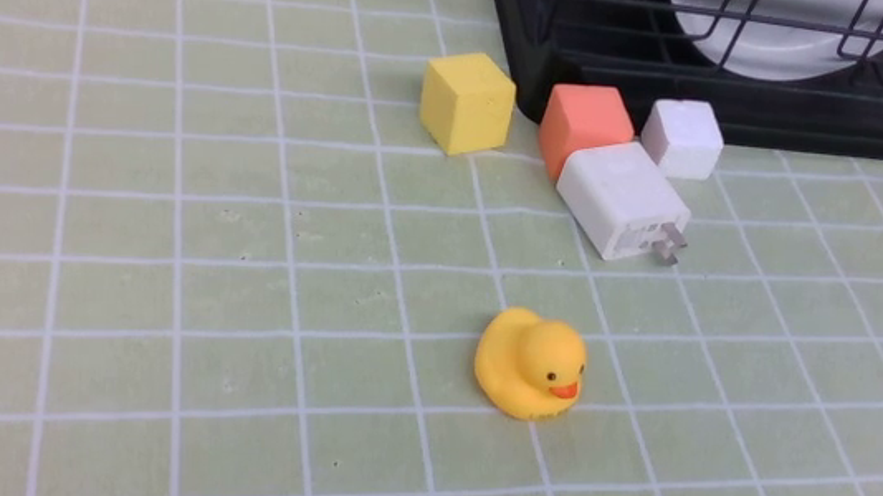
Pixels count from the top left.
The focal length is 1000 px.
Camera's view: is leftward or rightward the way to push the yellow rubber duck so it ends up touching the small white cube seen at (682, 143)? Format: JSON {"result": "rightward"}
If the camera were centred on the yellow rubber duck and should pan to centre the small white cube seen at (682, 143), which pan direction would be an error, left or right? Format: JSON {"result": "left"}
